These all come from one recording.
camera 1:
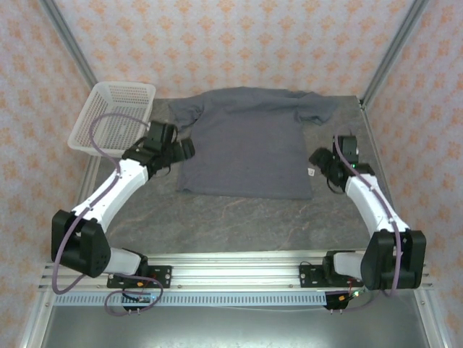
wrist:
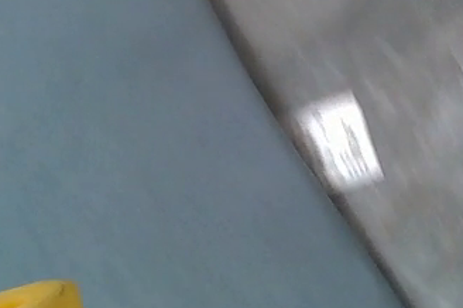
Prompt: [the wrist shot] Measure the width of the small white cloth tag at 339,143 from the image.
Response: The true width of the small white cloth tag at 339,143 is 25 millimeters.

